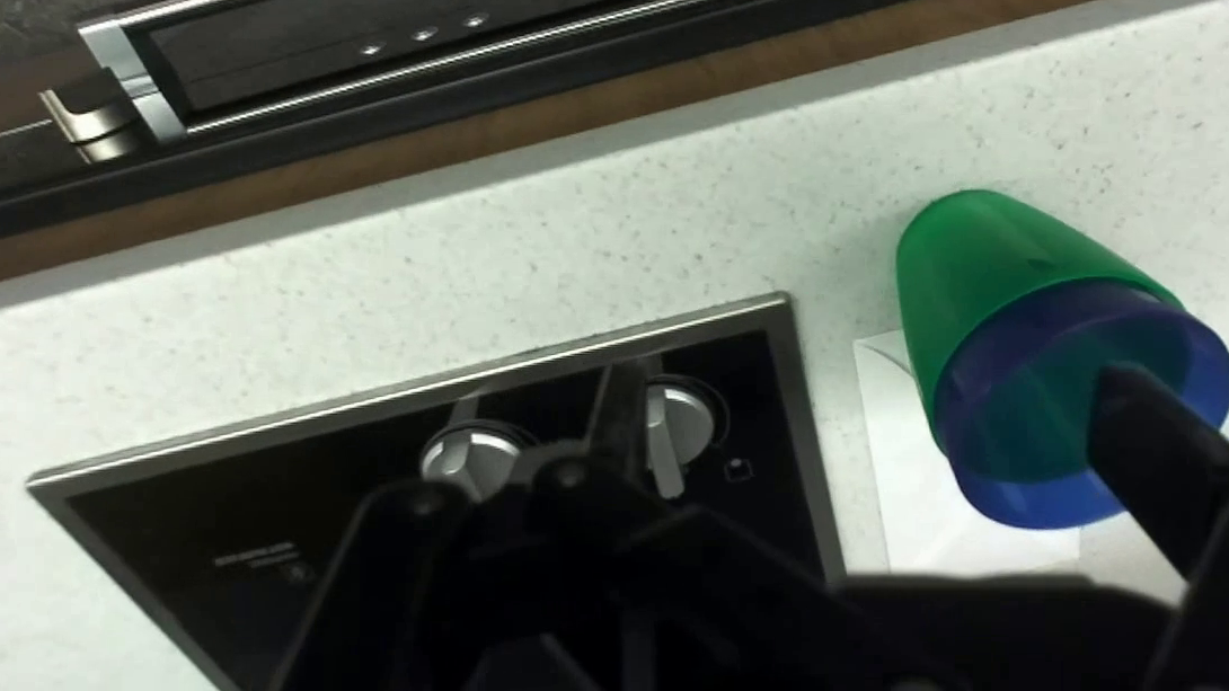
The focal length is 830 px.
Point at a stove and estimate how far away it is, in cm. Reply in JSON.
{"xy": [252, 505], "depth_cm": 33.6}
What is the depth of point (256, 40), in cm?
52.9
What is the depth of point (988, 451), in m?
0.23
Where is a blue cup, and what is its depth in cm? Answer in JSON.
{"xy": [1028, 419], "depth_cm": 23.0}
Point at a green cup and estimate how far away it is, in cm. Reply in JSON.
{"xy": [988, 267], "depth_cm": 23.5}
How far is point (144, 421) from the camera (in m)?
0.32
